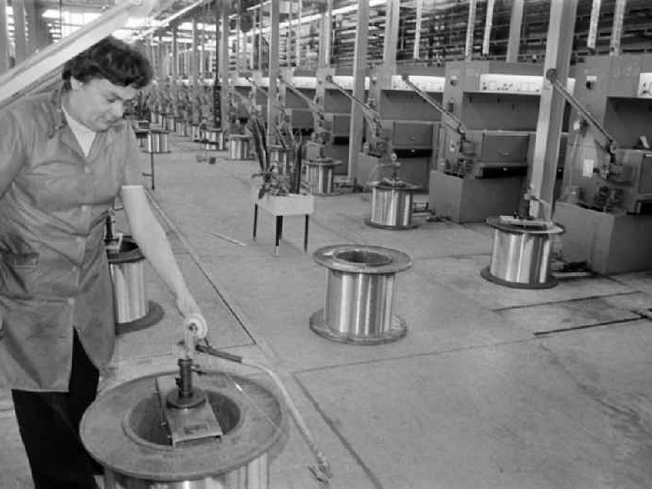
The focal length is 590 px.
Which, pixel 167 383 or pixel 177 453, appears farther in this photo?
pixel 167 383

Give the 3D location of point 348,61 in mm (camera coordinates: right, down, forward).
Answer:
(440, -3616, 11681)

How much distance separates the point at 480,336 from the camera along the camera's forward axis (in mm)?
3743

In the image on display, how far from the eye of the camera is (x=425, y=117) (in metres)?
8.54

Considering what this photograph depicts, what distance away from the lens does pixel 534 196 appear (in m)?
5.09

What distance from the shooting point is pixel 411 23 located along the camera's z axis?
10.9 m

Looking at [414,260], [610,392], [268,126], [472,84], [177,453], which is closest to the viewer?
[177,453]

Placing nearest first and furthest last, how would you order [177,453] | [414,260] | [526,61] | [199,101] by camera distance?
[177,453]
[414,260]
[526,61]
[199,101]

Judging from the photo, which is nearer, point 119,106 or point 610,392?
point 119,106

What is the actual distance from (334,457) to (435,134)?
6411 mm

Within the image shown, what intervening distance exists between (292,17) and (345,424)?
39.5 ft

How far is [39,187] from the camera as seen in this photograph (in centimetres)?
160

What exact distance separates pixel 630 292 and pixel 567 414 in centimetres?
230

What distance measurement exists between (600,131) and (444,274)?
1665 millimetres

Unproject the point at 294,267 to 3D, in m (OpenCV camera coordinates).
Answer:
(-0.27, 0.20, 4.98)

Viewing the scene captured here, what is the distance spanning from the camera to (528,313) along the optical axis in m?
4.21

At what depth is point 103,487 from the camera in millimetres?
2144

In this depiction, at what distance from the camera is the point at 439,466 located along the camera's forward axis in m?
2.42

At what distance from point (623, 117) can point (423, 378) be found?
317cm

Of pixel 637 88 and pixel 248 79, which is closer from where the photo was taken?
pixel 637 88

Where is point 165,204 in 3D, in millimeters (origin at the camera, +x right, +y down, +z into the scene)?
(-1995, -498, 7275)

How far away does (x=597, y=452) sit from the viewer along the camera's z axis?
8.49 ft

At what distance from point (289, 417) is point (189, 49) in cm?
2194
